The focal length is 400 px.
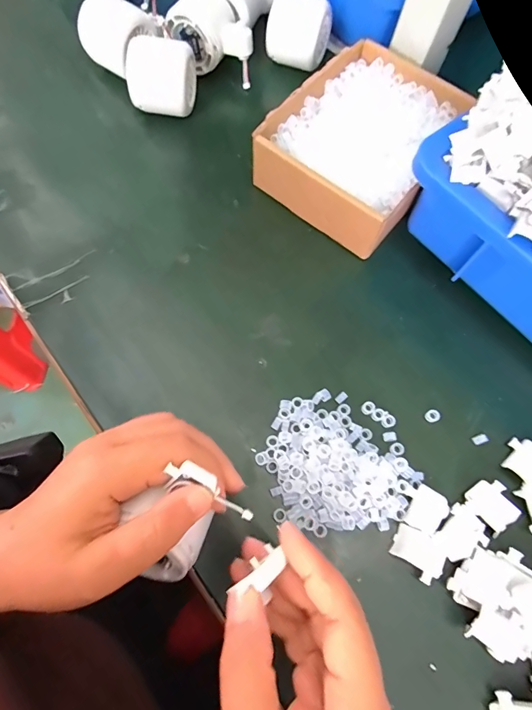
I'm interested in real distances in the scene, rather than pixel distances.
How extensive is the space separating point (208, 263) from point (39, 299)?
0.448 ft

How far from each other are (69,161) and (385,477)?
1.258 ft

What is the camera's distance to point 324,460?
0.275 meters

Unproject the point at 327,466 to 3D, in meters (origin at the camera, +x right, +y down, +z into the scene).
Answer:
(0.042, 0.076, 0.274)

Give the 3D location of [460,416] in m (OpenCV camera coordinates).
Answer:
(0.150, 0.047, 0.308)

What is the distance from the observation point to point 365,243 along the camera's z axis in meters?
0.326

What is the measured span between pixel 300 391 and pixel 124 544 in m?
0.160

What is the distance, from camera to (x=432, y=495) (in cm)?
28.0

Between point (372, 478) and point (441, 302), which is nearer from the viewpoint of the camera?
point (372, 478)

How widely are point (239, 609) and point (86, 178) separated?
0.363 m

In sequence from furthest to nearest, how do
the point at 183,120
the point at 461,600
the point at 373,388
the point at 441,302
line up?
the point at 183,120 → the point at 441,302 → the point at 373,388 → the point at 461,600

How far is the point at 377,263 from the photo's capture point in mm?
354

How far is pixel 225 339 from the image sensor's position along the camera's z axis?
31.9cm

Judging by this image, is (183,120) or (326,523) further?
(183,120)

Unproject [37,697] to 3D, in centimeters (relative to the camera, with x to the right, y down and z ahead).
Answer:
(-15.4, 23.1, 26.9)

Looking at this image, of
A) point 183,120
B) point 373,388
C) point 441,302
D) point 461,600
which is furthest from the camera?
point 183,120

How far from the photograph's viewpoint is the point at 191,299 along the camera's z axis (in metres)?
0.332

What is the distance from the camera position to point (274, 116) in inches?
13.32

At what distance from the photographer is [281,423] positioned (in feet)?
0.956

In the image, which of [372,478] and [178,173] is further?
[178,173]

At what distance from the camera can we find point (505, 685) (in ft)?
0.789

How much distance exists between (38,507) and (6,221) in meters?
0.262

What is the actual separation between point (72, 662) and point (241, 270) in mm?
321
